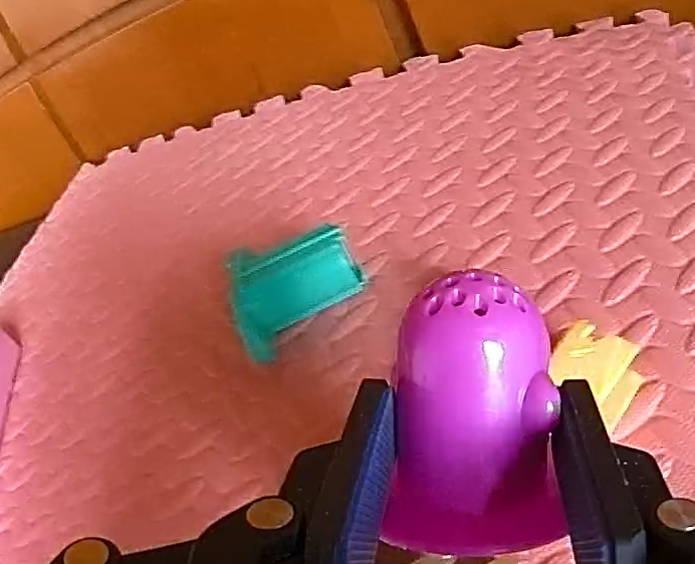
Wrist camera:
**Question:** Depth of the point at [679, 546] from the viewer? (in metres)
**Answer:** around 0.07 metres

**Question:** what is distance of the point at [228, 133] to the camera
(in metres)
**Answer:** around 0.51 metres

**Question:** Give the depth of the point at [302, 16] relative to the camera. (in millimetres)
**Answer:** around 465 millimetres

